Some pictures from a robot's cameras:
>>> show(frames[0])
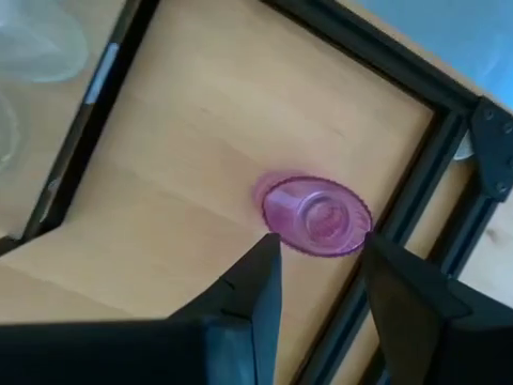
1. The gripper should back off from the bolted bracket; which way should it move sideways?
Left.
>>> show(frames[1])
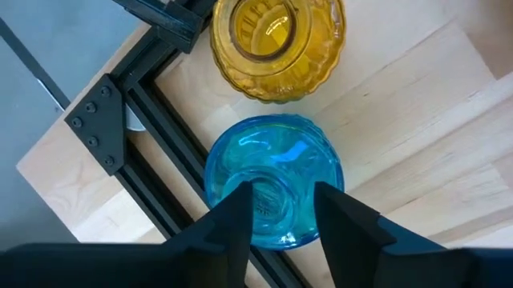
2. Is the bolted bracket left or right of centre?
Left.
